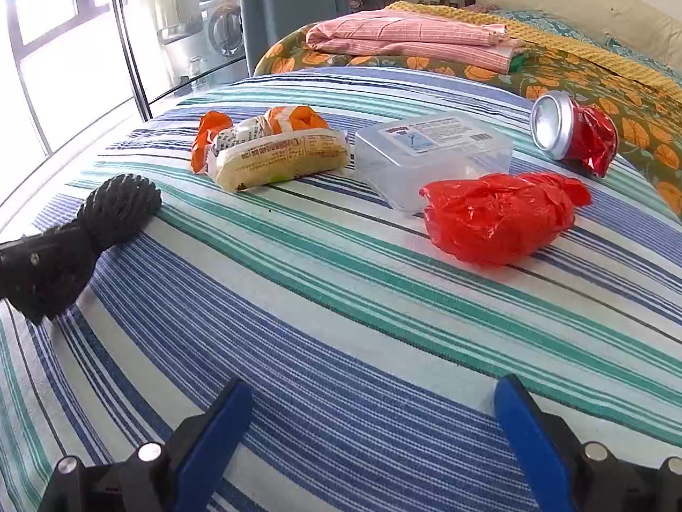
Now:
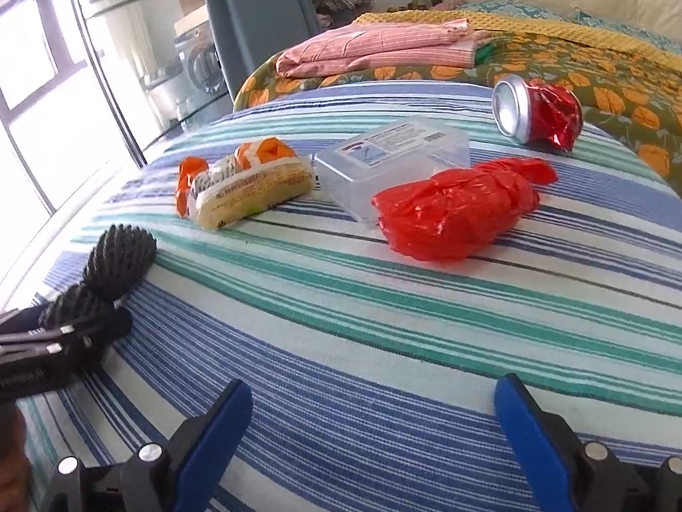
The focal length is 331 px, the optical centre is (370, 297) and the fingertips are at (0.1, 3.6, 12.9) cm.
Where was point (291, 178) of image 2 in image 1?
[325, 151]
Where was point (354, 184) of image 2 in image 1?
[396, 169]
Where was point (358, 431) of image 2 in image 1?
[390, 433]
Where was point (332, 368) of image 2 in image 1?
[362, 362]
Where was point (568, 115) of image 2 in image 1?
[605, 142]
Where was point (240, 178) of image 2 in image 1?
[270, 141]
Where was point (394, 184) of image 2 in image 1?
[444, 178]
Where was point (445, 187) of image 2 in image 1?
[497, 190]
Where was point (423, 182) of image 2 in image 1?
[473, 181]
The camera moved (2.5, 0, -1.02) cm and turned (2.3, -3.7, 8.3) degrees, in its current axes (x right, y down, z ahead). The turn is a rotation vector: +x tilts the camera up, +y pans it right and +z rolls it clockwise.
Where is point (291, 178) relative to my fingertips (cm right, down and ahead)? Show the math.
In image 1: (325, 151)
Lens distortion: small
With the camera's turn undone = (325, 151) rotated by (-2.3, 3.7, -8.3) degrees = (328, 174)
Parallax in x = 328 − 291 = 37 px
Pixels from centre = 328 − 370 = -42 px
Depth = (focal length × move right − pixels from centre × move ahead) / parallax = (331 × 2.5 − (-42) × (-1.02)) / 37 = (827.5 − 42.84) / 37 = 784.66 / 37 = 21.2 cm
Right of the camera ≈ -5.4 cm
Down from the camera ≈ -8.2 cm
Offset = (right, down, depth) − fingertips = (-5.4, -8.2, 21.2) − (0.1, 3.6, 12.9) = (-5.5, -11.8, 8.3) cm
Between the fingers? no
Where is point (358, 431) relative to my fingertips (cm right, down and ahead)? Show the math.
In image 1: (390, 433)
Lens distortion: small
With the camera's turn undone = (390, 433) rotated by (-2.3, 3.7, -8.3) degrees = (433, 444)
Parallax in x = 433 − 358 = 75 px
Pixels from centre = 433 − 370 = 63 px
Depth = (focal length × move right − pixels from centre × move ahead) / parallax = (331 × 2.5 − 63 × (-1.02)) / 75 = (827.5 − (-64.26)) / 75 = 891.76 / 75 = 11.9 cm
Right of the camera ≈ -0.5 cm
Down from the camera ≈ 5.1 cm
Offset = (right, down, depth) − fingertips = (-0.5, 5.1, 11.9) − (0.1, 3.6, 12.9) = (-0.6, 1.5, -1.0) cm
Between the fingers? maybe
